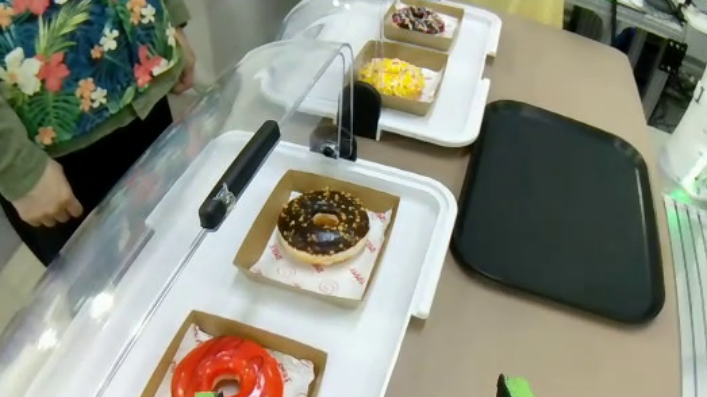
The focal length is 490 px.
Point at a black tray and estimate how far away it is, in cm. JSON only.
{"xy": [557, 224], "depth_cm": 54.1}
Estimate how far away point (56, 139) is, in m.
0.619
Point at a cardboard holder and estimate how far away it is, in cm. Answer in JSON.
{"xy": [295, 181], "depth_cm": 54.4}
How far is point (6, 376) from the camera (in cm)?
23.2
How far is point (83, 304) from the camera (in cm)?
25.6
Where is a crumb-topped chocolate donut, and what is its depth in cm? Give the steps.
Location: (322, 227)
Edges: (277, 226), (368, 226)
Size in the image = 368 - 277 = 91 px
Physical size ≈ 9.2 cm
Depth = focal length · physical size / size in the image = 490 · 9.2 / 91 = 49.5 cm
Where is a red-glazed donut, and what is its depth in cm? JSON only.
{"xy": [221, 359], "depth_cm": 38.9}
